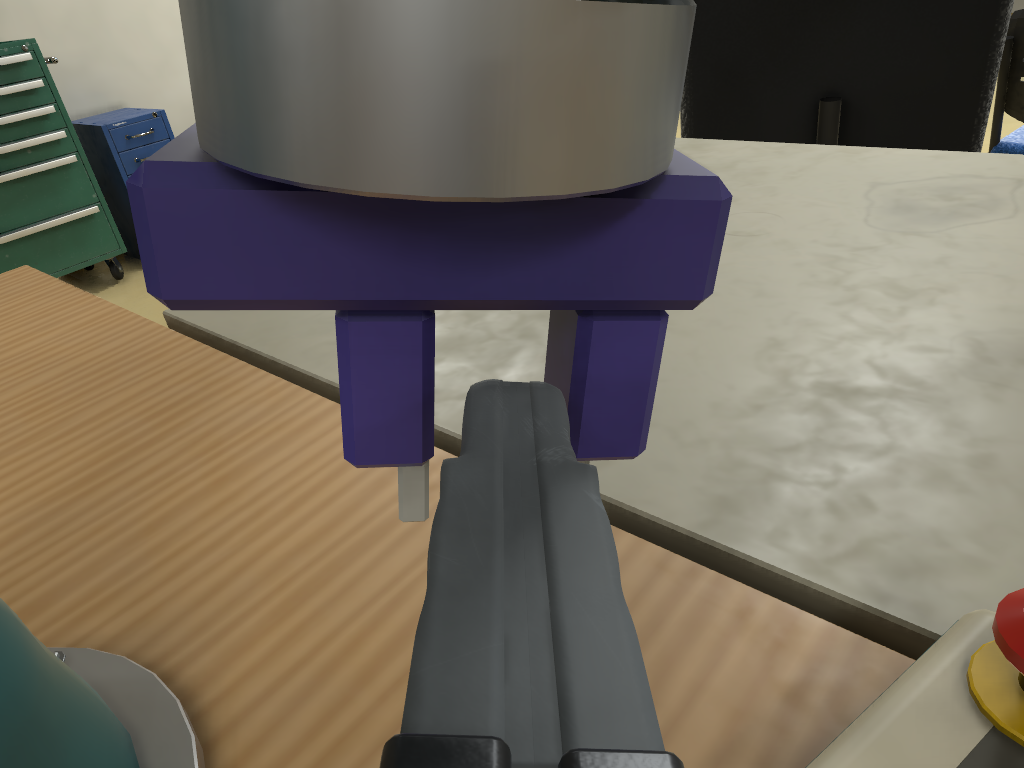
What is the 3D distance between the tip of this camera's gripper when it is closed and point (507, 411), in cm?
1.9

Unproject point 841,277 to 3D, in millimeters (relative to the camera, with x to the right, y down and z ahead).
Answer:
(278, -90, 619)

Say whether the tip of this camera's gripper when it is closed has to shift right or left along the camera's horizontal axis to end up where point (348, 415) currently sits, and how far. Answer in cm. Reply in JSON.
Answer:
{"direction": "left", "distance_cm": 3.9}

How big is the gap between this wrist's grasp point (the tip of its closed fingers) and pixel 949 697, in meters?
0.18

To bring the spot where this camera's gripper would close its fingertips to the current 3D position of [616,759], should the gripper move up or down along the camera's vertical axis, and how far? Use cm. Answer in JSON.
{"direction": "down", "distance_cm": 3.0}

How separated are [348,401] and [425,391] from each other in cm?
1.8

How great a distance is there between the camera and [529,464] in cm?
13.0

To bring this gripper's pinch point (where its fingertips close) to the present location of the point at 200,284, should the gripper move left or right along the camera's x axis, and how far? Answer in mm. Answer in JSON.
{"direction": "left", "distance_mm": 62}

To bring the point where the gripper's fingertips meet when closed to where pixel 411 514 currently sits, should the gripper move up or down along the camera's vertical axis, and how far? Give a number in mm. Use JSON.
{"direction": "down", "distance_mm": 28}

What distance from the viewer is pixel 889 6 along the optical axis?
106.7cm

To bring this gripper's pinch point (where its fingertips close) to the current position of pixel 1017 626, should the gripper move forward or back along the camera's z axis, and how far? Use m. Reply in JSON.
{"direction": "forward", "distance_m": 0.044}

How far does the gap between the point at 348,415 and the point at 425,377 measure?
0.02 metres

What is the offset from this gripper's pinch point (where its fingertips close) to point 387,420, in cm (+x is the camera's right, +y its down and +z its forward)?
(-3.0, 0.2, 0.5)

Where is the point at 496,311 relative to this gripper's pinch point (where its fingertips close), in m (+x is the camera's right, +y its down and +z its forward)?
(-0.014, -0.072, 0.489)

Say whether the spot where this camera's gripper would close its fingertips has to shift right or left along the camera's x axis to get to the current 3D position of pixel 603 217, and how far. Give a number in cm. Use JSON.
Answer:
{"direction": "right", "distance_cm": 1.8}

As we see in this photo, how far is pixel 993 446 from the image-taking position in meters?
0.41

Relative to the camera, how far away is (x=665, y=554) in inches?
14.90

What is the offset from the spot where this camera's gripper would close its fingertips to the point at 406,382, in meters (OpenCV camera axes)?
(-0.025, -0.007, 0.001)

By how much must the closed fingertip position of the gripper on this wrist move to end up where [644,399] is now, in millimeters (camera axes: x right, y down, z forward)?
(32, -3, 12)

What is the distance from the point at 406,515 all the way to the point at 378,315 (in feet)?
0.20
